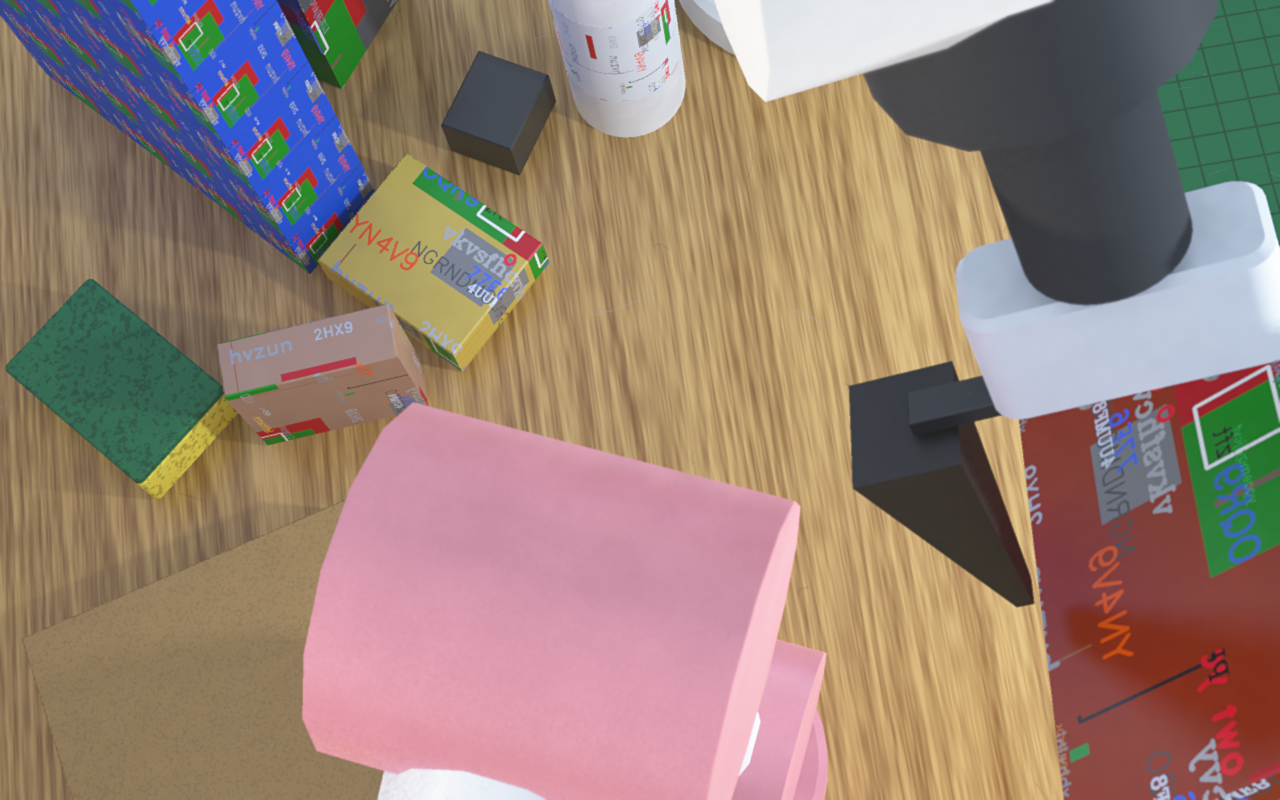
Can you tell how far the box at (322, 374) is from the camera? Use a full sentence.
Relative to the camera, the box at (322, 374) sits at a depth of 91.0 cm.

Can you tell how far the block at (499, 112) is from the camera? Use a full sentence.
Relative to the camera, the block at (499, 112) sits at a depth of 99.6 cm.

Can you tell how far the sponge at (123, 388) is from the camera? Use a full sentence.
Relative to the camera, the sponge at (123, 388) sits at a depth of 96.2 cm.

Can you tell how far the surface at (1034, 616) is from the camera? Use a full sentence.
Relative to the camera, the surface at (1034, 616) sits at a depth of 91.9 cm.

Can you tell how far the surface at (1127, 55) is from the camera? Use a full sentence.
Relative to the camera, the surface at (1127, 55) sits at a depth of 42.1 cm.

